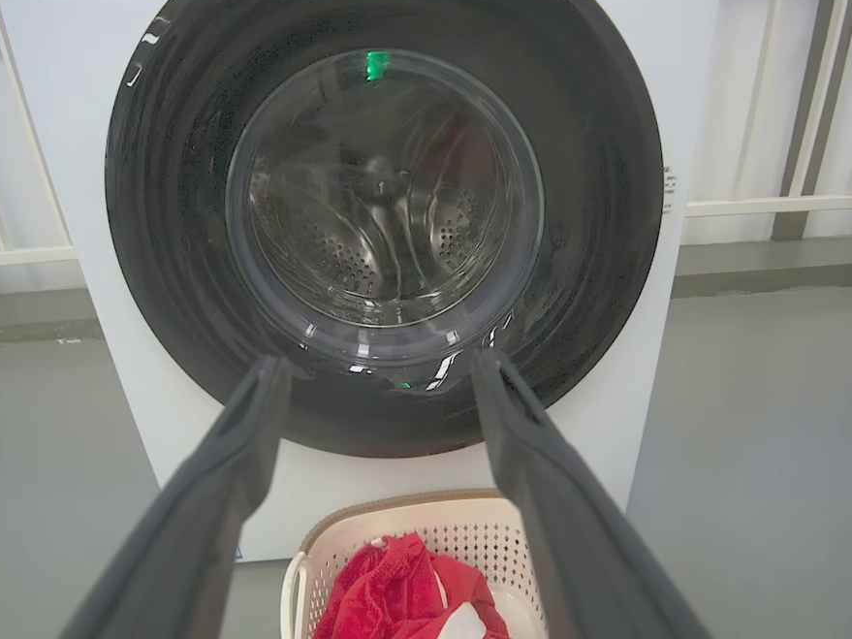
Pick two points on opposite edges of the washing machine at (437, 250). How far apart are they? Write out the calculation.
Physical size ≈ 56.3 cm
Opposite edges: (78, 250), (677, 250)
Size in the image = 677 − 78 = 599 px
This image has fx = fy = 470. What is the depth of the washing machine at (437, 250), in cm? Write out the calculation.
Distance from the camera = focal length × physical size ÷ size in the image = 470 × 56.3 ÷ 599 = 44.2 cm
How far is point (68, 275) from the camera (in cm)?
134.1
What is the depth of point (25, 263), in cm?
127.6
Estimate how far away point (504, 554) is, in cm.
54.8
